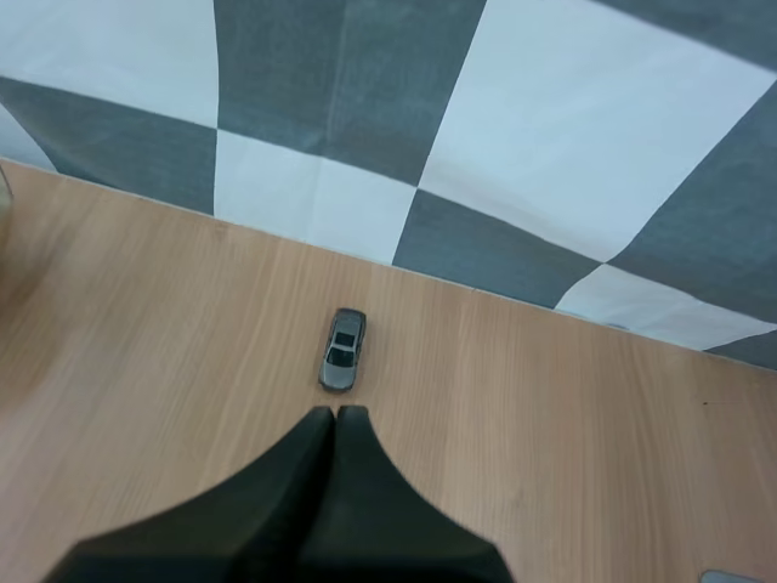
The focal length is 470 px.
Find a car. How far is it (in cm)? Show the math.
Position in the image: (349, 322)
Edges: (334, 391), (350, 309)
Span in pixels = sqrt((350 - 334)^2 + (391 - 309)^2) = 84 px
Physical span: about 6.4 cm
Depth = focal length * physical span / span in pixels = 470 * 6.4 / 84 = 35.8 cm
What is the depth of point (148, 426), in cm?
31.1
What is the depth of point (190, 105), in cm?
33.7
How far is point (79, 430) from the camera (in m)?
0.301
